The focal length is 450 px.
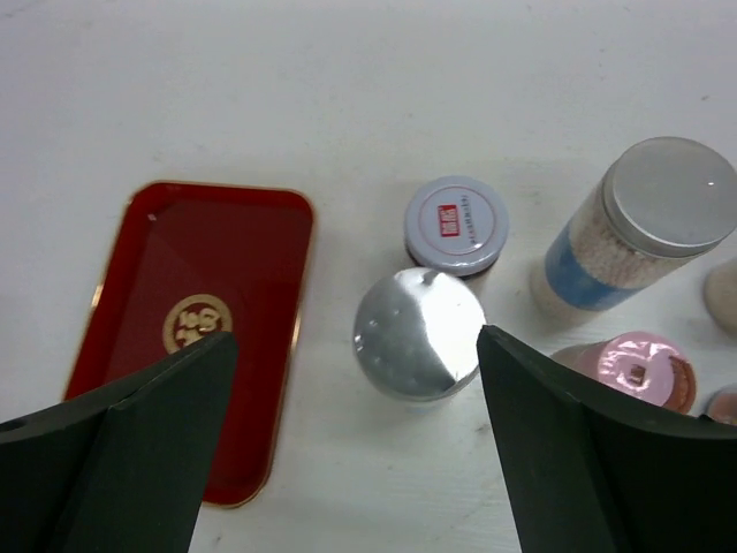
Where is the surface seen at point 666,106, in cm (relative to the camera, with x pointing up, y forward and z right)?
(15.1, 38.8, 25.7)

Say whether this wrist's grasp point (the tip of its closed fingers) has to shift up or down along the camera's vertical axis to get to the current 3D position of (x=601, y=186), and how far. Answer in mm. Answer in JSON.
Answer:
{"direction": "up", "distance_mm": 65}

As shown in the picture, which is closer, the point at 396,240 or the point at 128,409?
the point at 128,409

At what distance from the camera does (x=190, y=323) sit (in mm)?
360

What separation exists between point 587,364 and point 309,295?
0.683 feet

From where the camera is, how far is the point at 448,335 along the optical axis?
0.191 metres

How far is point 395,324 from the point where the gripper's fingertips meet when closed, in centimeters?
4.7

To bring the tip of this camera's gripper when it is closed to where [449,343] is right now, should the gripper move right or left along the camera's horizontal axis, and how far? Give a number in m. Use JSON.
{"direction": "right", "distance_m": 0.038}

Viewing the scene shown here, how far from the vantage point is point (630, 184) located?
0.206m

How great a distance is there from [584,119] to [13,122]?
0.547m

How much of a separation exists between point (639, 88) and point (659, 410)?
16.40 inches

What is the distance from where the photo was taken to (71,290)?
38.1 centimetres

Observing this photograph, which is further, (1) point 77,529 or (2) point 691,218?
(2) point 691,218

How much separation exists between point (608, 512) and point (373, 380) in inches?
5.10

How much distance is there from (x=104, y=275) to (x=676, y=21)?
1.823ft

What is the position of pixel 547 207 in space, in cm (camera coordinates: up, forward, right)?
(5.9, 36.7, 14.4)

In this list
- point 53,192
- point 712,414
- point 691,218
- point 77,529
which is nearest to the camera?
point 77,529

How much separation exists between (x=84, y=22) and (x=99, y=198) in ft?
0.753

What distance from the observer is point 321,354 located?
34.5 cm

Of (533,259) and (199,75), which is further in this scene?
(199,75)

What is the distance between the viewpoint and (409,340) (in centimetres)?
19.0

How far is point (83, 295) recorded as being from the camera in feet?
1.240

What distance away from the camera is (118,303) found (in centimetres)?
36.7

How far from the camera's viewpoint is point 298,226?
38.0 cm

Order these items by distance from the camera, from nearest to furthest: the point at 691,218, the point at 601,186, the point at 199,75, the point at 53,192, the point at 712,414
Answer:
the point at 691,218, the point at 601,186, the point at 712,414, the point at 53,192, the point at 199,75

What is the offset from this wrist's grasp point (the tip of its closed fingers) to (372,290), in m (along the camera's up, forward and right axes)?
(0.015, 0.053, 0.006)

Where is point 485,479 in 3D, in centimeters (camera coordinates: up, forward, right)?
(-13.6, 30.7, 7.8)
